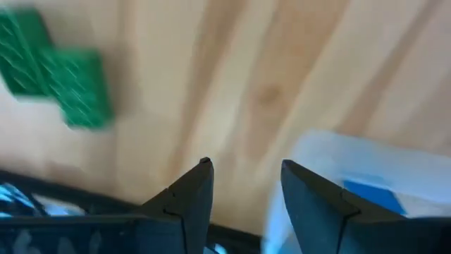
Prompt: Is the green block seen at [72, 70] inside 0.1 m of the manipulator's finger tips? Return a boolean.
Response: false

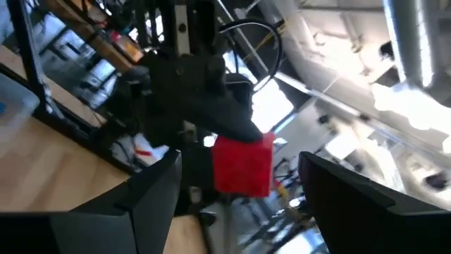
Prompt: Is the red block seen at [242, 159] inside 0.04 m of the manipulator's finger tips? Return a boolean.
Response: true

